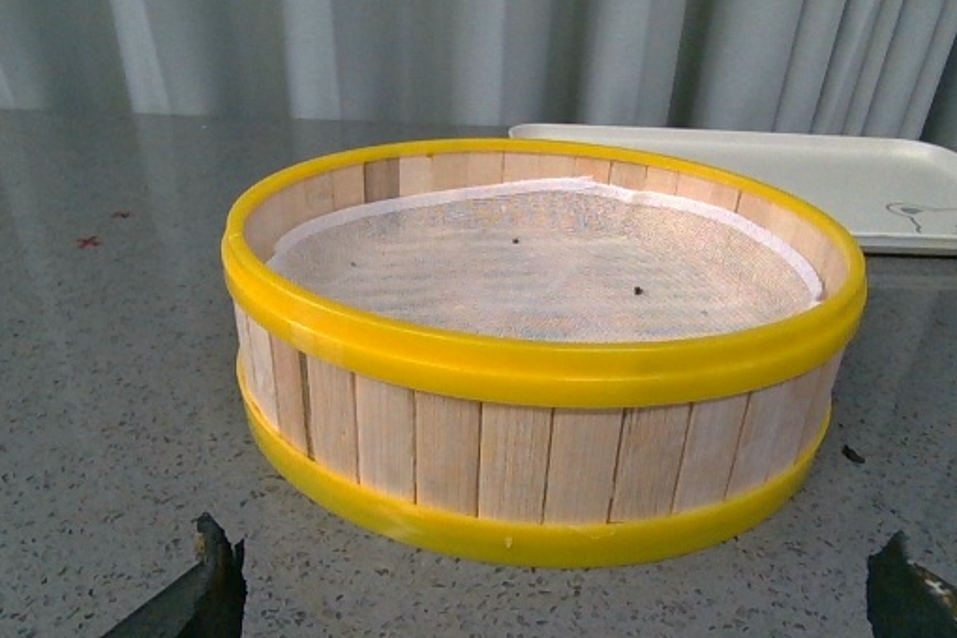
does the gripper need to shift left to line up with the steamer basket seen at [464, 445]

Yes

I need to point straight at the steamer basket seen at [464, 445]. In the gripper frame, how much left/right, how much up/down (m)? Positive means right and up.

[-0.013, -0.032]

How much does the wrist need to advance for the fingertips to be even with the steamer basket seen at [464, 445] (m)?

0.086

